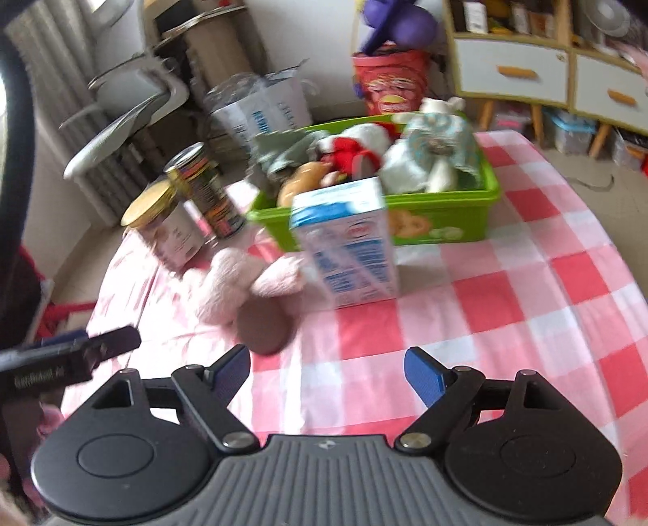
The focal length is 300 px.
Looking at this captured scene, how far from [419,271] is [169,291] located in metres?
0.32

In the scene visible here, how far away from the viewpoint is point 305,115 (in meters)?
1.06

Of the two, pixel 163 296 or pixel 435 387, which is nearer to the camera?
pixel 435 387

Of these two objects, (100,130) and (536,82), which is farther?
(100,130)

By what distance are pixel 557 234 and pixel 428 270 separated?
0.522 ft

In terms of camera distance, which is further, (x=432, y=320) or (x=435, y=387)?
(x=432, y=320)

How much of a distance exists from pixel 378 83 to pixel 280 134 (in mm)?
745

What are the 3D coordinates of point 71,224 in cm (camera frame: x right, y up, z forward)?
(-143.3, 31.9, 122.7)

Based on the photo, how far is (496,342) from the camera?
8.37 inches

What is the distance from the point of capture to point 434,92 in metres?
0.94

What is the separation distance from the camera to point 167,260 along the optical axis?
36.8 cm

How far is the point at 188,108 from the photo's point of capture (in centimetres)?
111.5

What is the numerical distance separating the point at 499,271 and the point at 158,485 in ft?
0.95

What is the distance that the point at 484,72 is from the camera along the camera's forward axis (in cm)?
64.9

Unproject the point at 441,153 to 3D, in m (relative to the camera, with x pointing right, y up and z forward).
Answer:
(0.110, 0.123, 0.257)

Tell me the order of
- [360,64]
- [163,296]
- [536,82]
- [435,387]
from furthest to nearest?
[360,64] → [536,82] → [163,296] → [435,387]

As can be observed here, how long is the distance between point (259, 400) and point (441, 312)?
17.4 cm

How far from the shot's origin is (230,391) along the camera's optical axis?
4.21 inches

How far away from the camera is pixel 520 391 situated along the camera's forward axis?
0.07 metres

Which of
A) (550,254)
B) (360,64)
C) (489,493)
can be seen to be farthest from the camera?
(360,64)

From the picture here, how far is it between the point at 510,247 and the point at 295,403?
0.25 meters

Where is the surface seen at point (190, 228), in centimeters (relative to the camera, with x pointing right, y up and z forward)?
(-18.0, 7.0, 37.0)

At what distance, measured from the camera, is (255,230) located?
0.39 metres
